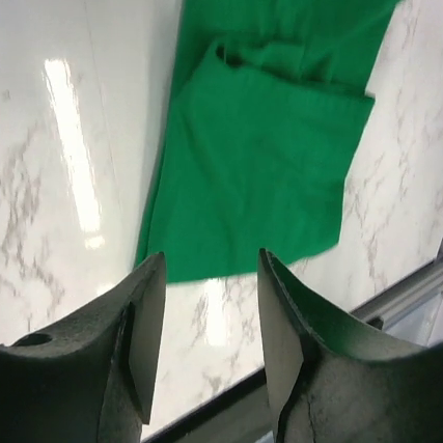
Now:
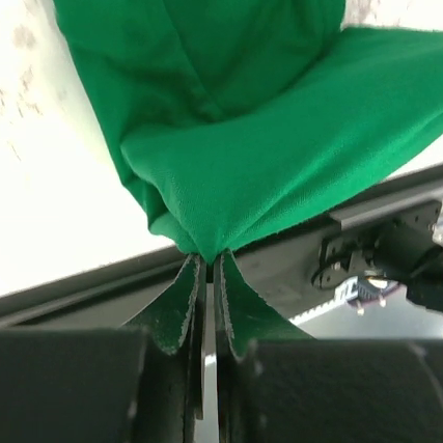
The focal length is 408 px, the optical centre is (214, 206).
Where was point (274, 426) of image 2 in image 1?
on the gripper
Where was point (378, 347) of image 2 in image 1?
on the gripper
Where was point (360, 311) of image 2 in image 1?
hidden
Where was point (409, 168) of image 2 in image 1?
[353, 305]
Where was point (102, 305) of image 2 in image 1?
out of view
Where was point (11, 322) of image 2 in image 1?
out of view
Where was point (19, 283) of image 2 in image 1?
out of view
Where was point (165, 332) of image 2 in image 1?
on the gripper
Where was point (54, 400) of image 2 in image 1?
on the gripper
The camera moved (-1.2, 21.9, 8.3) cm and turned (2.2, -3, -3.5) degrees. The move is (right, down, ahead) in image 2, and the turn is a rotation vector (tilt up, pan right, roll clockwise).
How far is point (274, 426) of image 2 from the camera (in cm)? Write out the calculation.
In image 1: it moves with the camera, so can't triangulate
Depth by eye ≈ 3.0 cm
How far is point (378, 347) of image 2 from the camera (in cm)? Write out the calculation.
In image 1: it moves with the camera, so can't triangulate
Depth by eye ≈ 3.3 cm
